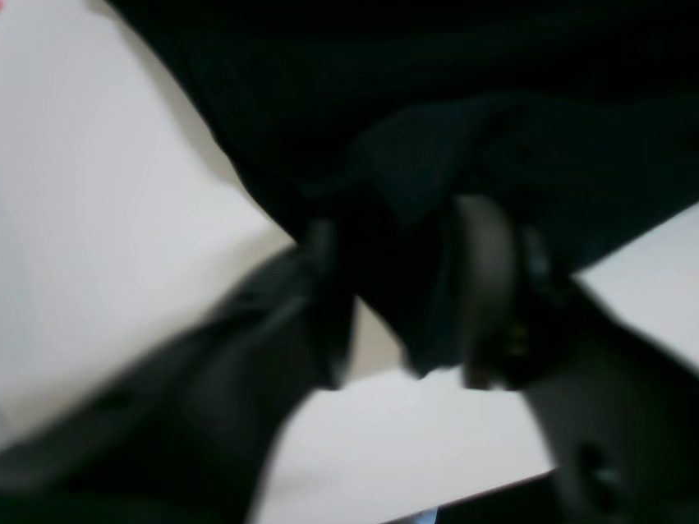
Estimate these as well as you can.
Looking through the camera, the spot at pixel (x=594, y=128) is about 149 millimeters away.
The spot at pixel (x=141, y=133) appears at a camera distance of 264 millimeters.
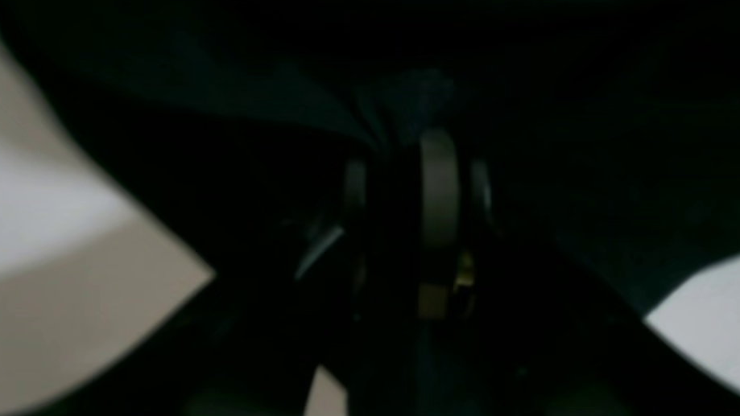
Looking through the camera, the t-shirt located at (x=208, y=13) is about 120 millimeters away.
The spot at pixel (x=44, y=271) appears at a camera distance of 162 millimeters.
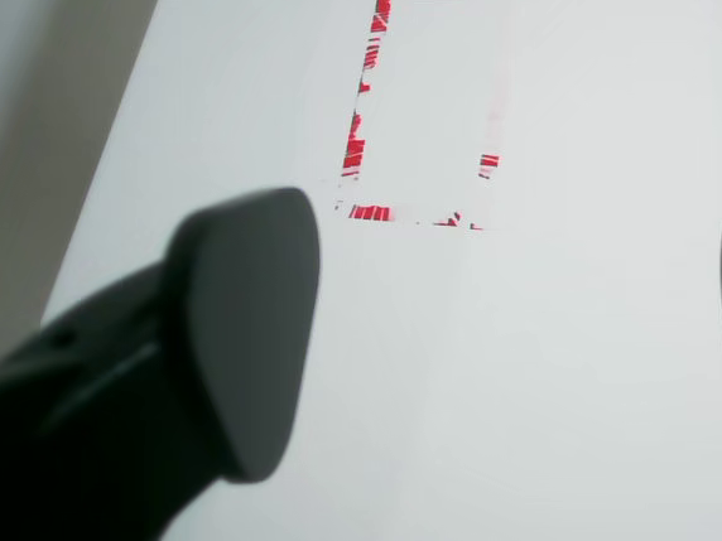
Looking through the camera, the spot at pixel (x=49, y=366) is about 74 millimeters away.
The spot at pixel (x=68, y=395) appears at a camera distance of 73 millimeters.
